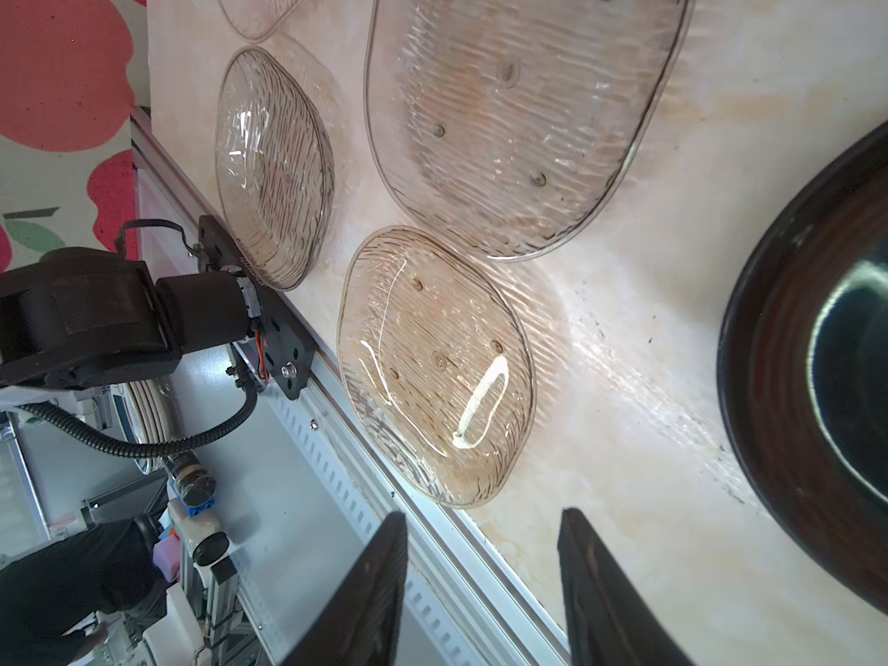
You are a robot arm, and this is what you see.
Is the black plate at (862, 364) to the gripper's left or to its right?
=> right
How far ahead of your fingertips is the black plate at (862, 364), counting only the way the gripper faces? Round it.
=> 3 centimetres
